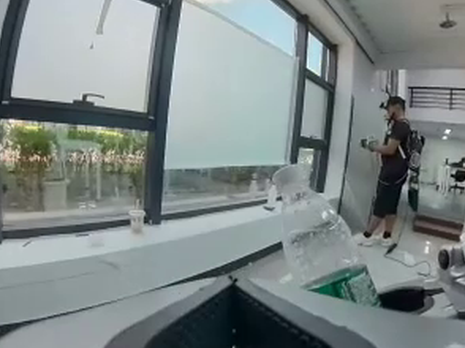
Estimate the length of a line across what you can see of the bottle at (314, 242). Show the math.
Real size ≈ 6.0 cm
Edge pixels: (285, 256), (349, 227)
Size in the image = √((349 - 285)² + (256 - 227)²) = 70 px
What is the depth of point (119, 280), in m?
1.116
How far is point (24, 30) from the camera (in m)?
0.884
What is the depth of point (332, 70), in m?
3.113
